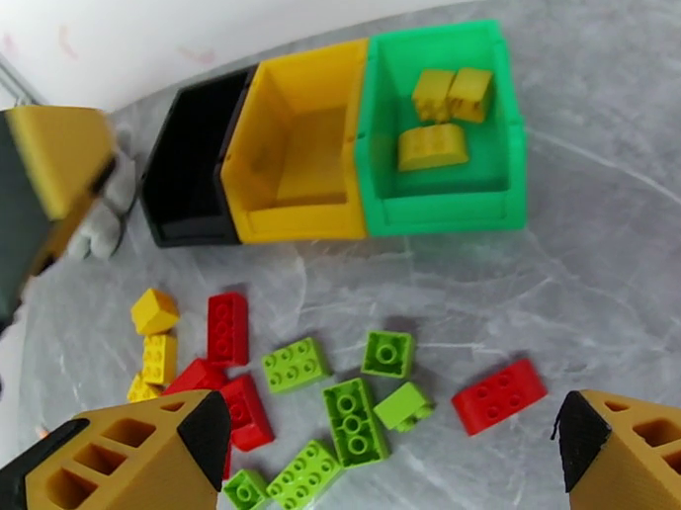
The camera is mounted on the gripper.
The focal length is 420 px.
Question: Scanning the image like a line of Arabic text, which would you come to first, the small yellow lego located at <430, 95> or the yellow brick located at <155, 314>?
Answer: the small yellow lego

Question: Suppose the yellow brick located at <155, 314> was the goal and the gripper had been traveling to the right as the camera sees it. Has it stopped short or overshot?
Answer: overshot

